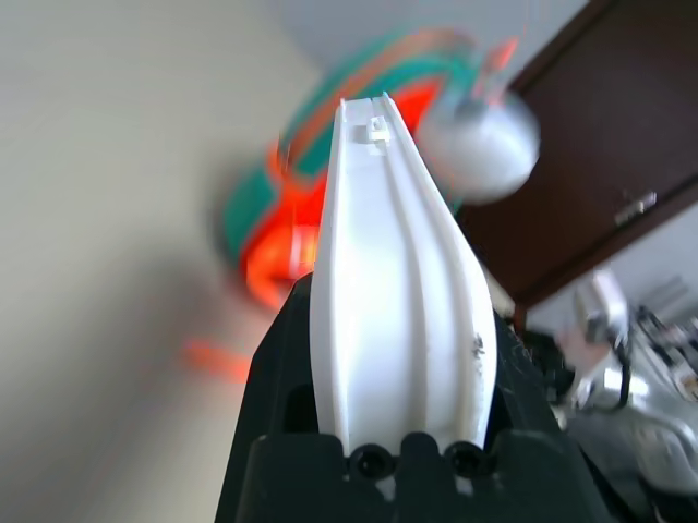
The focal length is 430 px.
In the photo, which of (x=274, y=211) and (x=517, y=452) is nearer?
(x=517, y=452)

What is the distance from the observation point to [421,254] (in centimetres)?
8.4

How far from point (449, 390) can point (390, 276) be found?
2.3 cm

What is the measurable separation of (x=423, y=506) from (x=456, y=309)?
0.033 metres

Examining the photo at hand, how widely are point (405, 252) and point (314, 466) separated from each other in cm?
4.3

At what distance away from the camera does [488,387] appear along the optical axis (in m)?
0.071

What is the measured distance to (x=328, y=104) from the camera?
0.320 metres

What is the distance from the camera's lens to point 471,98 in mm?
268

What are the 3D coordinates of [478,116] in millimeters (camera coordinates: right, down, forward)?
(81, -92, 268)

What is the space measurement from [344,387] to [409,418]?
0.040 feet

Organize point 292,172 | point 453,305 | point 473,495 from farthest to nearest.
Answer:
point 292,172 > point 453,305 > point 473,495

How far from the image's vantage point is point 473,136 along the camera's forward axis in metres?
0.272

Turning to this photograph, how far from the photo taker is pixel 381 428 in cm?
7.1

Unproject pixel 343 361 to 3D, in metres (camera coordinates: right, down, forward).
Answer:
(-0.001, 0.016, 0.073)

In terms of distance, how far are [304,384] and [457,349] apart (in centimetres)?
2.7

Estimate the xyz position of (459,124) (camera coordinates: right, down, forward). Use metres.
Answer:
(0.070, -0.088, 0.270)

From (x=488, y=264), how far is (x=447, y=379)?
230.4cm

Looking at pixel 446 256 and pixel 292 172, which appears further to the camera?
pixel 292 172

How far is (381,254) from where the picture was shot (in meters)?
0.086

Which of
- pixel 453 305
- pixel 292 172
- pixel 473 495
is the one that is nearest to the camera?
pixel 473 495

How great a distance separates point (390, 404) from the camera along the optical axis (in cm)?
7.2

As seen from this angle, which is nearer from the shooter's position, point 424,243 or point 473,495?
point 473,495

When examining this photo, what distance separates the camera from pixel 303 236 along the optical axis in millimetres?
345
